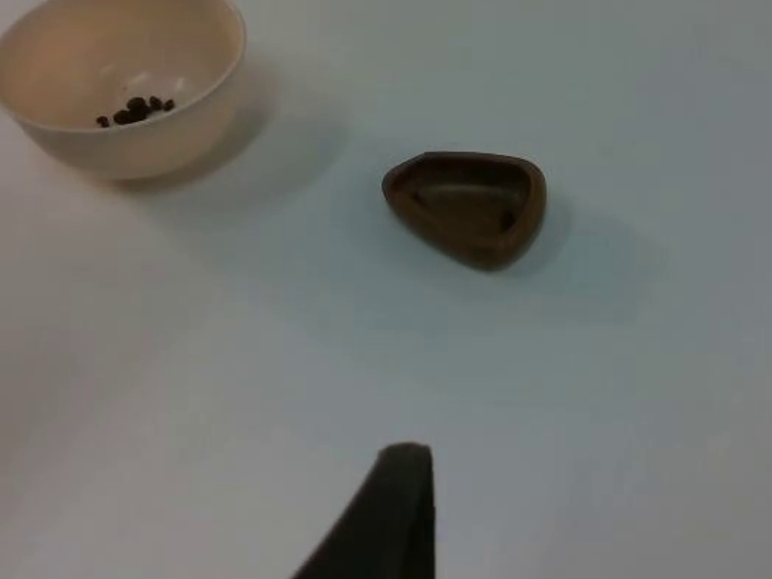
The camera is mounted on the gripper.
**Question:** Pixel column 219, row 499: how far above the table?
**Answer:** approximately 0.0 cm

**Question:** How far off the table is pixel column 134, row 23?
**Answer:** approximately 4.2 cm

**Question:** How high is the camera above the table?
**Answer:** approximately 38.5 cm

